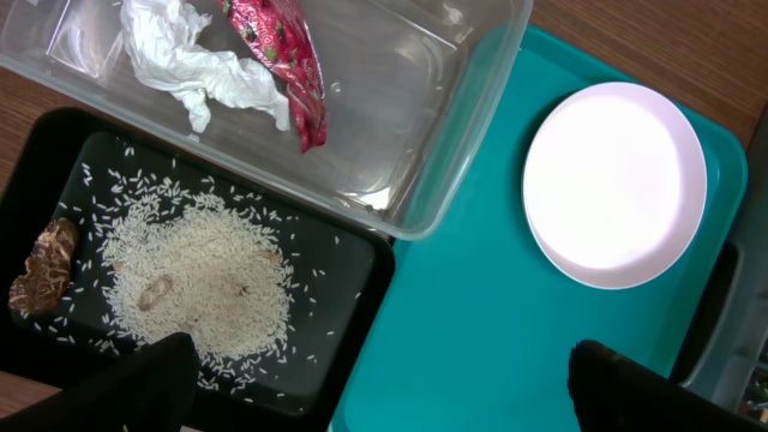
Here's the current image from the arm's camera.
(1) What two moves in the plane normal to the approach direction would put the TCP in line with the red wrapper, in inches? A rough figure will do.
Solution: left 3 inches, up 3 inches
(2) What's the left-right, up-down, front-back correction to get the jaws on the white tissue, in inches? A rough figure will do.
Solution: left 5 inches, up 2 inches, forward 9 inches
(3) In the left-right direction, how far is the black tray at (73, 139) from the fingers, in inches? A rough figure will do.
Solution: left 9 inches
